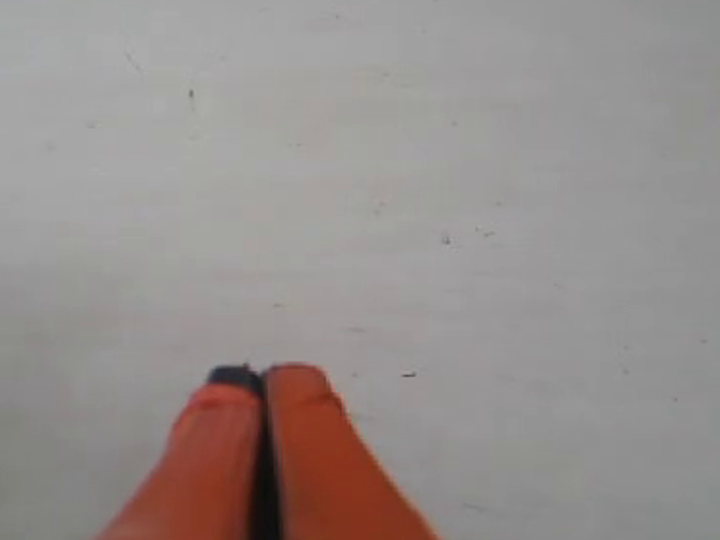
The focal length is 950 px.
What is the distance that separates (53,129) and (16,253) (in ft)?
0.341

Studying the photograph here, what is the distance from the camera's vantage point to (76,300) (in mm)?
395

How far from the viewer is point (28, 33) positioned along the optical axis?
0.584 meters

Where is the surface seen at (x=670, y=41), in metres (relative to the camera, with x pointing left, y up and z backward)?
(-0.173, 0.128, -0.546)

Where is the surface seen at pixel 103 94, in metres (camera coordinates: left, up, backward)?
(0.144, 0.099, -0.523)

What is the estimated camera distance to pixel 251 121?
0.497m

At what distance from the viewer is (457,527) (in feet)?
1.026

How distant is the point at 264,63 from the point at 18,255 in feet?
0.645

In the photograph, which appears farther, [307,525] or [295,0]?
[295,0]

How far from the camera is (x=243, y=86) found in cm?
52.6

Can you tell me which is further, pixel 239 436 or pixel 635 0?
pixel 635 0

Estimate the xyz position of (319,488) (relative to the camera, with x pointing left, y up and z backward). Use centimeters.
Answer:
(0.4, -2.0, -8.9)

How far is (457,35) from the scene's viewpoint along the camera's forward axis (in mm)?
561

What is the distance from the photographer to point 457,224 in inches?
16.82

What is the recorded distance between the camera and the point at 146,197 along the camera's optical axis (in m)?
0.448

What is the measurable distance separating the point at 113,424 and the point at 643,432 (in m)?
0.183

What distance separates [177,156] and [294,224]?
0.085 metres

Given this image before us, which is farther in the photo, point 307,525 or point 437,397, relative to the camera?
point 437,397

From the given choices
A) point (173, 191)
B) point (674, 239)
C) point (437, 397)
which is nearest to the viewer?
point (437, 397)

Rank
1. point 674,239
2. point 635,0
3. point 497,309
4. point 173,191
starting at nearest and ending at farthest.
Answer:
point 497,309 → point 674,239 → point 173,191 → point 635,0

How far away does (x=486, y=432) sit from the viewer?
13.42 inches

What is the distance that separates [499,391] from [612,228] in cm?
10.9

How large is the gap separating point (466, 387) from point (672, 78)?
0.249 meters
